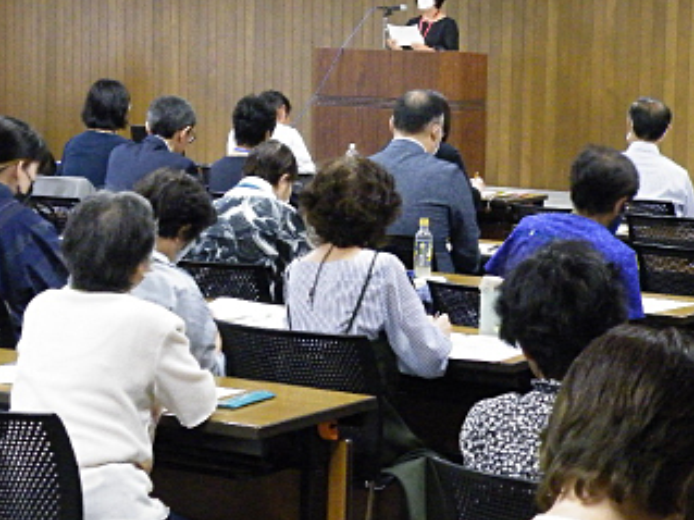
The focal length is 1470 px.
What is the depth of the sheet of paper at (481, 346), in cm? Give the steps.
Edge pixels: (451, 347), (522, 354)
Actual size ~ 20.8 cm
Size in the image = sqrt((522 - 451)**2 + (354 - 347)**2) = 71 px
Distance = focal length * actual size / size in the image = 1470 * 20.8 / 71 = 430.6 cm
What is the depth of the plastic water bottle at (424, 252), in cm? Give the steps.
Edge pixels: (423, 217), (423, 280)
Actual size ~ 25.1 cm
Size in the image = 280 - 217 = 63 px
Distance = focal length * actual size / size in the image = 1470 * 25.1 / 63 = 585.7 cm
